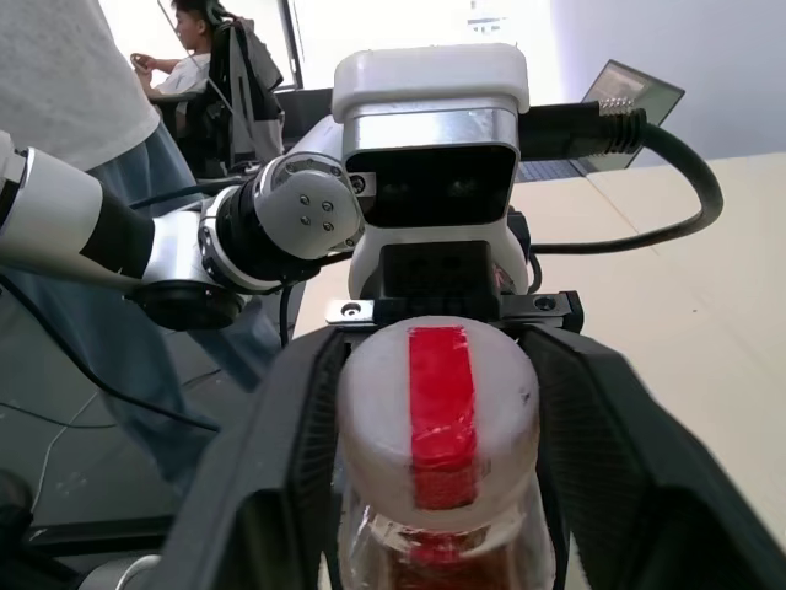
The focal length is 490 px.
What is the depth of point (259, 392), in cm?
7.2
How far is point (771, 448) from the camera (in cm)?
32.4
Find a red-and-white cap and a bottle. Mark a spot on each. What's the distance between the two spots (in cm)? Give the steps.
Red-and-white cap: pixel (437, 392), depth ~ 8.2 cm
Bottle: pixel (443, 513), depth ~ 7.9 cm
Offset across the image ~ 1.9 cm
Depth offset = 8.2 - 7.9 = 0.3 cm
Straight-line distance = sqrt(offset across the image**2 + depth offset**2) = sqrt(1.9**2 + 0.3**2) = 1.9 cm
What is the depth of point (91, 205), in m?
0.28
